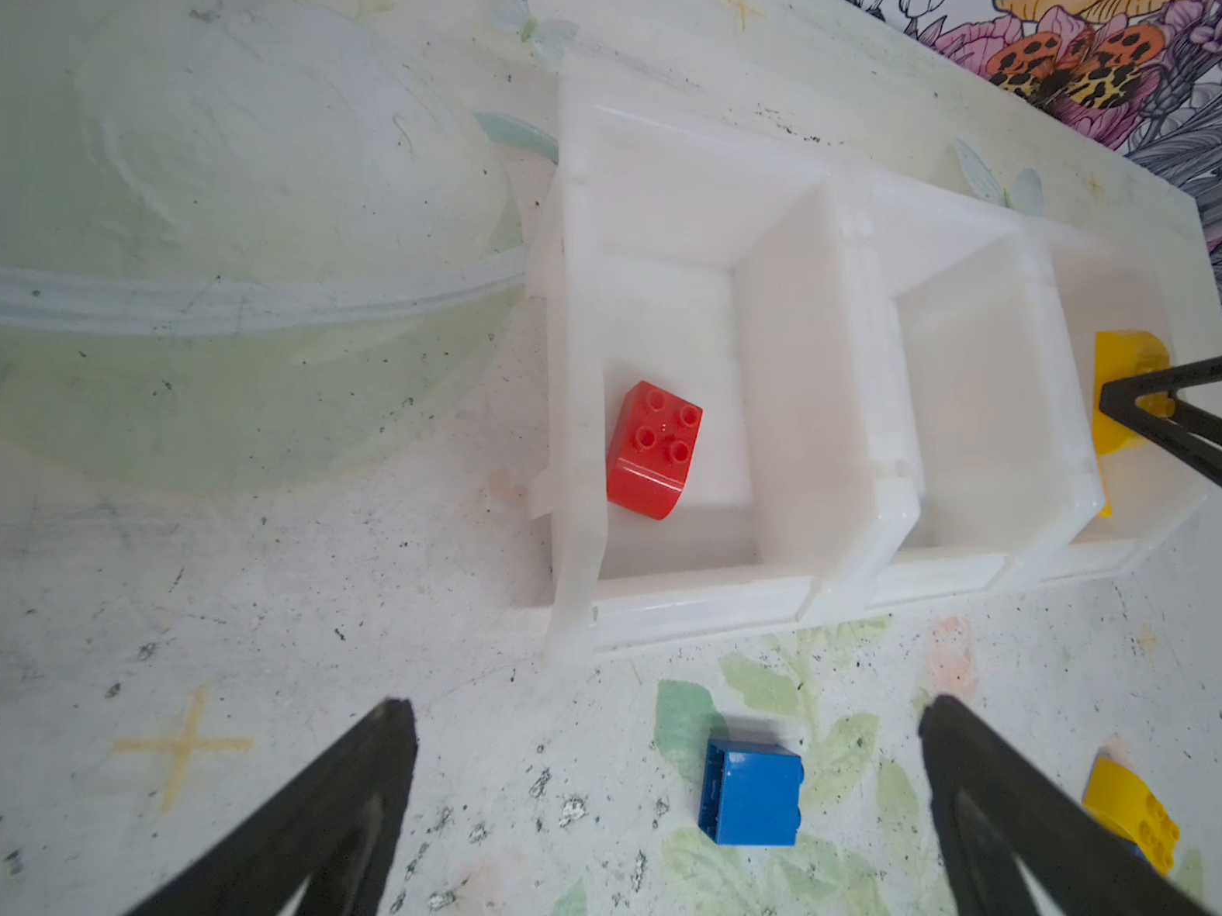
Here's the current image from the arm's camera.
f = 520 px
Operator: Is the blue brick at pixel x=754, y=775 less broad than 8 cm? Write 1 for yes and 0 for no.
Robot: 1
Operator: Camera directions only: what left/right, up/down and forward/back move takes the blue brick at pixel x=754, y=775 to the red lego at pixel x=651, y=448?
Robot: 4.2 cm left, then 12.4 cm up, then 0.0 cm back
